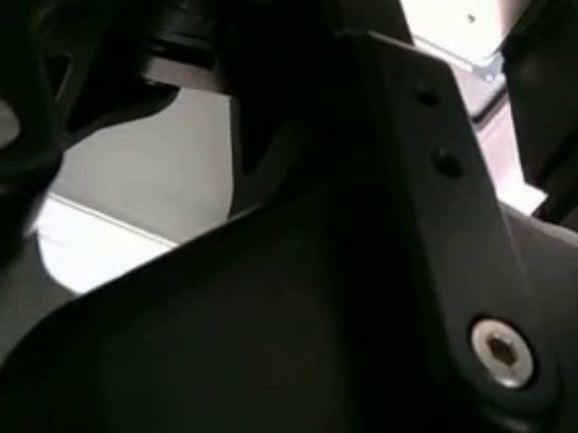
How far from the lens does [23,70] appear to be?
0.077 metres

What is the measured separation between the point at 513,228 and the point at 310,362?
0.031m

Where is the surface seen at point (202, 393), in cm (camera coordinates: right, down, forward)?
(-0.6, 1.4, 6.6)

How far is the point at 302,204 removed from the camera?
0.282 ft

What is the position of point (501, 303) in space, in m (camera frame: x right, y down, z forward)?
(0.019, 0.008, 0.072)

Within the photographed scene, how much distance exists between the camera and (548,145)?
13.5 centimetres

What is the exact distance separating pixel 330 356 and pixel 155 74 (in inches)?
2.29

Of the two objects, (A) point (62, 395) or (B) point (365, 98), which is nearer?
(A) point (62, 395)

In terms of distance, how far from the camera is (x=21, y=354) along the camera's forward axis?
0.221ft

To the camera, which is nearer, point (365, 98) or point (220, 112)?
point (365, 98)

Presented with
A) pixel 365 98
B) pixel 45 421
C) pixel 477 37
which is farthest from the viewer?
pixel 477 37

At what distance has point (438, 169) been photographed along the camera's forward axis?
8.5 centimetres

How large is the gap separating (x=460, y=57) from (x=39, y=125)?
96 mm

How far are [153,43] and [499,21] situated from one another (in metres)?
0.066

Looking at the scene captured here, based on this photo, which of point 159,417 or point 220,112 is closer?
point 159,417

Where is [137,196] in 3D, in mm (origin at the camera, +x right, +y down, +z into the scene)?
(-35, -5, 200)

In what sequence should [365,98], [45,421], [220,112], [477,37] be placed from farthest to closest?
[220,112], [477,37], [365,98], [45,421]

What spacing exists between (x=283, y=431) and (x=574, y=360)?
31 mm

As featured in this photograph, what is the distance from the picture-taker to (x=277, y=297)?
0.247 ft

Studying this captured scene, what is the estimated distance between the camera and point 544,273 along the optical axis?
0.085m

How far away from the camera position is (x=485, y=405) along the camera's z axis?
0.063 meters

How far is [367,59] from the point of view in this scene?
0.092 metres

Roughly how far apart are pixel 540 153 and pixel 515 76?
0.069 feet
